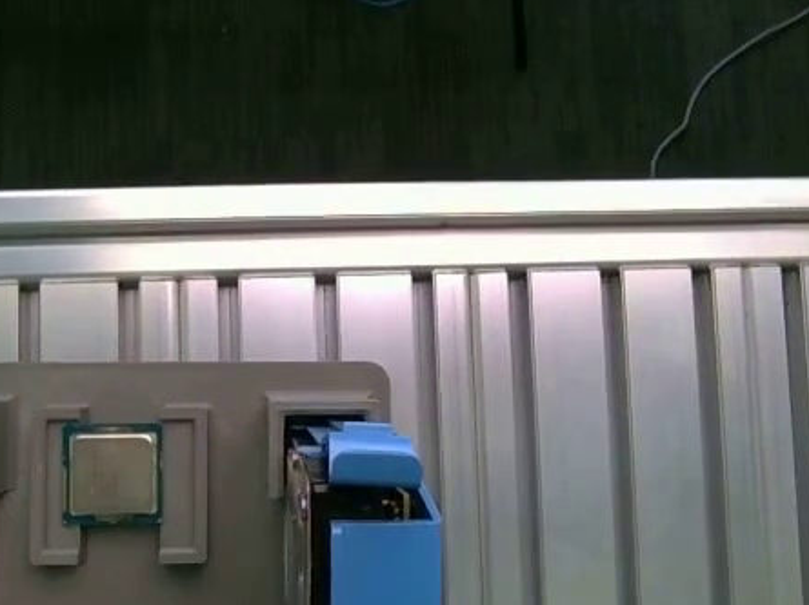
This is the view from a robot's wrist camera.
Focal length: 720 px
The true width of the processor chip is 3.4 cm.
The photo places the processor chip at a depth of 26.4 cm.
